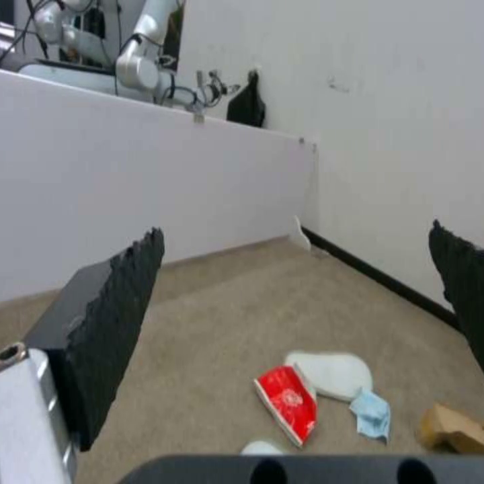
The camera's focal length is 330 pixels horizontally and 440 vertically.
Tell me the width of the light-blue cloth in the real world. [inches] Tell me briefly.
Somewhere near 4 inches.

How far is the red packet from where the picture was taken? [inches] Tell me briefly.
That's 30 inches.

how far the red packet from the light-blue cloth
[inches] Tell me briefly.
About 9 inches, straight-line.

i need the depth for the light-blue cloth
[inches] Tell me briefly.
Its depth is about 32 inches.

